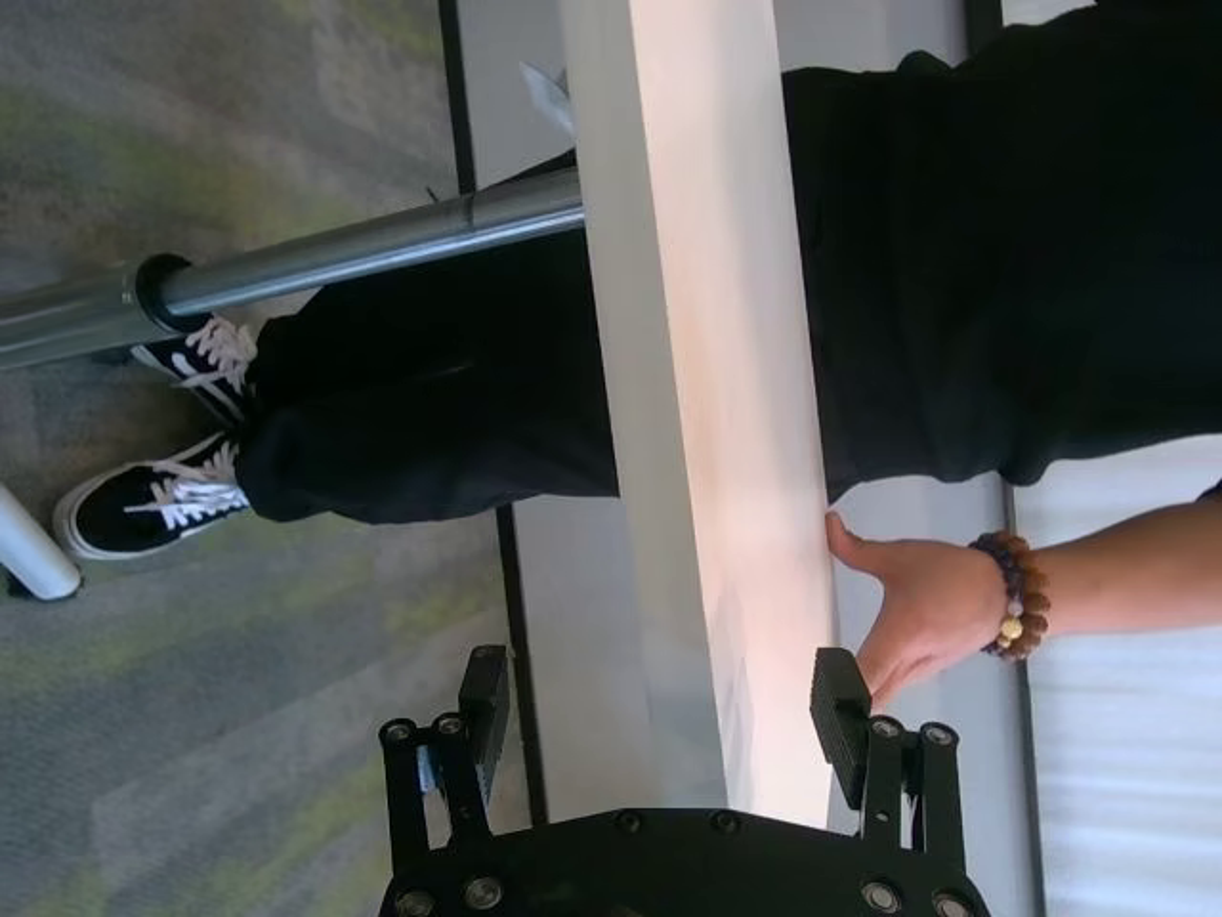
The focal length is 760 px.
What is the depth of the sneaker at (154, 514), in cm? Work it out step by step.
True size ≈ 10.1 cm
Endpoints: (137, 463), (165, 546)
Apparent size = √((165 − 137)² + (546 − 463)²) = 88 px
Distance = focal length × true size / apparent size = 760 × 10.1 / 88 = 87.2 cm
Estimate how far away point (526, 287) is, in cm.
70.1
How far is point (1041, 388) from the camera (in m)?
0.524
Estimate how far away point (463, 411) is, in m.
0.711
